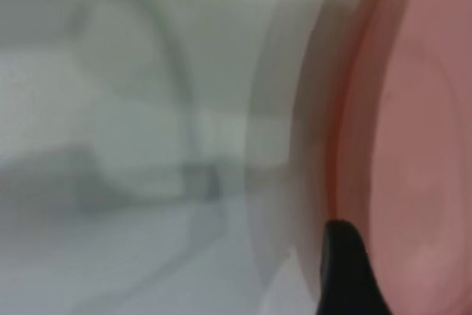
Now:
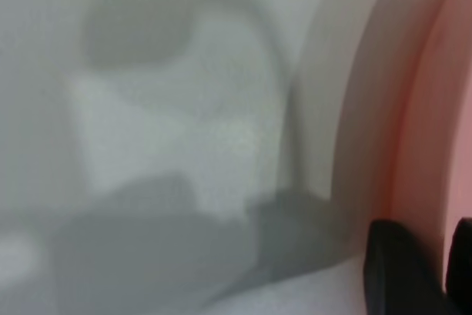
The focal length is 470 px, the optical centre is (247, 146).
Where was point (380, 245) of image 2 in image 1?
on the gripper
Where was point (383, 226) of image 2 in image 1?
on the gripper
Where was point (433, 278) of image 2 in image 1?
on the gripper
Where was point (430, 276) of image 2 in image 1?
on the gripper
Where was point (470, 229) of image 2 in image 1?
on the gripper
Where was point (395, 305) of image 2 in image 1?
on the gripper
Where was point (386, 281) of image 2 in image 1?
on the gripper
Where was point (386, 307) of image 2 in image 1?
on the gripper
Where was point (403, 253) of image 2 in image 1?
on the gripper
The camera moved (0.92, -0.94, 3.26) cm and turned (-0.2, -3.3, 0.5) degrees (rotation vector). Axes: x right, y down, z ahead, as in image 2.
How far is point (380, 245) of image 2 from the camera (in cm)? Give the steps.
Match in image 1: it moves with the camera, so can't triangulate
Estimated depth ≈ 11.1 cm
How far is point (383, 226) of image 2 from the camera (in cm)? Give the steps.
Match in image 1: it moves with the camera, so can't triangulate
Estimated depth ≈ 12.0 cm
